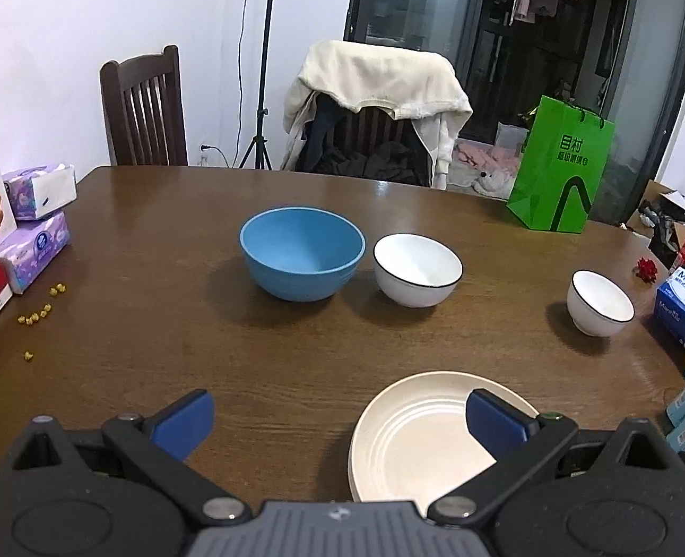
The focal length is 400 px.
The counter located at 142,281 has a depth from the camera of 47.2 centimeters.
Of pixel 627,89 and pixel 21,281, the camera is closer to pixel 21,281.
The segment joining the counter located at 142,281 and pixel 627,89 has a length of 280.4 centimeters.
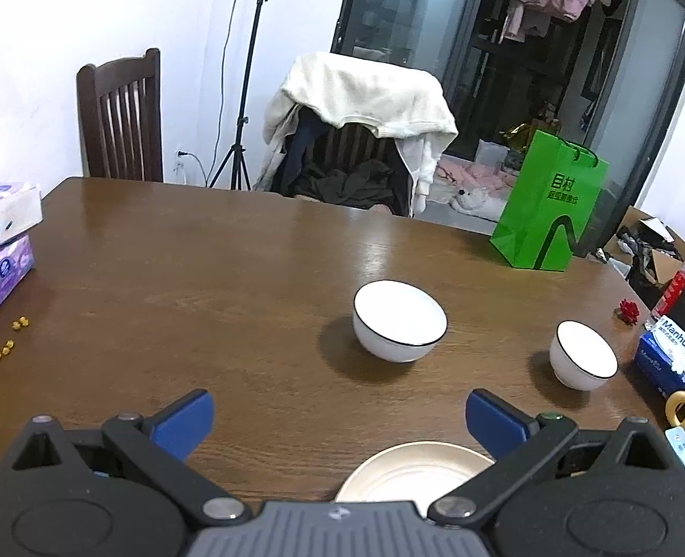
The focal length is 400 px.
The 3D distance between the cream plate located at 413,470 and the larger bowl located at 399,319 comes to 21.3 centimeters.
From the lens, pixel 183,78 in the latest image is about 135.5 centimeters away.
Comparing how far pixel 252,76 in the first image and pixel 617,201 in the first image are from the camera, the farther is pixel 617,201 in the first image.
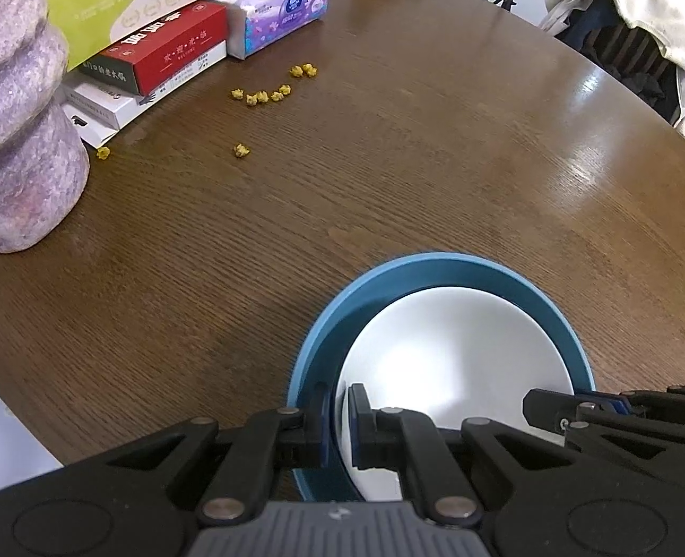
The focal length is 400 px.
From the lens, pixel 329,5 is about 40.8 centimeters away.
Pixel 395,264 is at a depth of 17.1 centimeters.
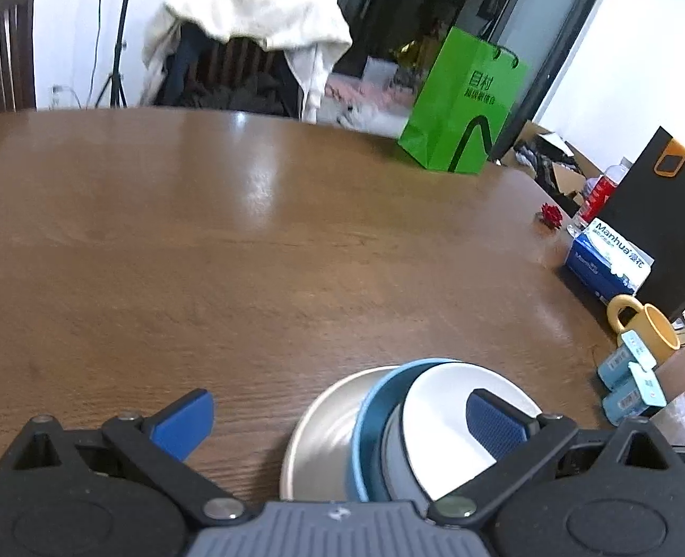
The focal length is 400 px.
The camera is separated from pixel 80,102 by 126.9 centimeters.
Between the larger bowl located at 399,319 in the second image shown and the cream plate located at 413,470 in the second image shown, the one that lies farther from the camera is the larger bowl.
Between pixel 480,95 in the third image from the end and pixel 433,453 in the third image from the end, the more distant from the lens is pixel 480,95 in the third image from the end.
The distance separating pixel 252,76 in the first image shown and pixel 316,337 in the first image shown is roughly 159.9 centimeters.
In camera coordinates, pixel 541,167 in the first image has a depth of 70.4 centimeters.
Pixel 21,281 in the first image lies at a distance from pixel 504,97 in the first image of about 413.9 centimeters.
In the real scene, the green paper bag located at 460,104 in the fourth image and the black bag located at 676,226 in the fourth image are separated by 45.5 centimeters, point to point.
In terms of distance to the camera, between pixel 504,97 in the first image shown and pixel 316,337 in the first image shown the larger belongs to pixel 504,97 in the first image shown.
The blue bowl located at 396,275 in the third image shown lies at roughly 17.3 centimeters from the camera.
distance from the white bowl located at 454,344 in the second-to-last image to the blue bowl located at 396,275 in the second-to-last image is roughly 5.0 centimeters
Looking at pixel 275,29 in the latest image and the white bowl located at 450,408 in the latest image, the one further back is pixel 275,29 in the latest image.
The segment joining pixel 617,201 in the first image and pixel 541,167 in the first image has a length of 245.5 centimeters.
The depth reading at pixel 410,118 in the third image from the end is 134.7 centimeters.
